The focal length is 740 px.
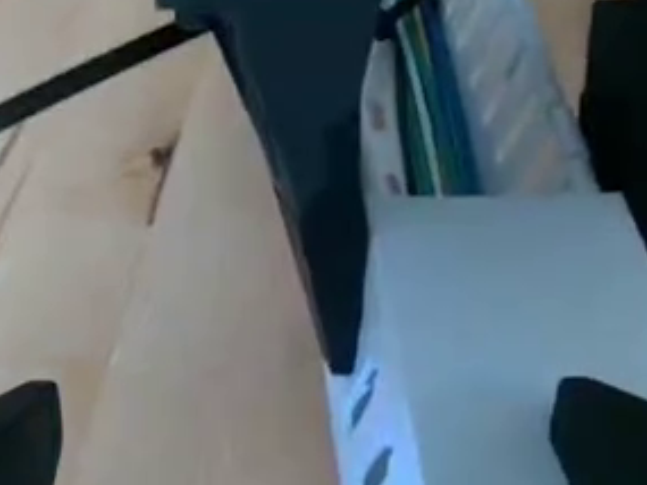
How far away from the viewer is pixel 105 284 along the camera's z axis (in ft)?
0.645

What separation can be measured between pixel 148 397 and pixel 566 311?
0.101 m

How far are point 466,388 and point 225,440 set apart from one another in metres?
0.076

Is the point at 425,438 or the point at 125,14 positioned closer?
the point at 425,438

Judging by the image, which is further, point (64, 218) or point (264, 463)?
point (64, 218)

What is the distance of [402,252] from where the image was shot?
128 millimetres

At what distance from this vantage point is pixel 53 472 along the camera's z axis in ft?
0.321

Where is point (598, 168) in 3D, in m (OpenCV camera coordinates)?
(0.055, -0.015, 0.158)

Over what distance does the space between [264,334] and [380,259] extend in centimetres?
7.0

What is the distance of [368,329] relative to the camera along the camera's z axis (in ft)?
0.426

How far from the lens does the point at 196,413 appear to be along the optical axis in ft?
0.573

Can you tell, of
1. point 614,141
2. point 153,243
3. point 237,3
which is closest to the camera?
point 237,3

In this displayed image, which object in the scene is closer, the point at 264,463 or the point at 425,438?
the point at 425,438

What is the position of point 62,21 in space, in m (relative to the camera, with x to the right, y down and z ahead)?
(-0.094, -0.079, 0.264)

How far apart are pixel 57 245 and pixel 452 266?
0.123 metres

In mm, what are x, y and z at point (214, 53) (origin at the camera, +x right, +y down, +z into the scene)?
(-38, -64, 254)

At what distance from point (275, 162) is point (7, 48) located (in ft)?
0.587

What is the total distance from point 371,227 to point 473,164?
4.2cm

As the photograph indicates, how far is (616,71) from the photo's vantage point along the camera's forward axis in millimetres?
158

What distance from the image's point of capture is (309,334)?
0.189 m

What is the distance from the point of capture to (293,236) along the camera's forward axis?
0.128 m

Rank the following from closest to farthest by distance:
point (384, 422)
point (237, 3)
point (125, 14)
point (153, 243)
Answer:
1. point (237, 3)
2. point (384, 422)
3. point (153, 243)
4. point (125, 14)

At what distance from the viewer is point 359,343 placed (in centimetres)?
13.4
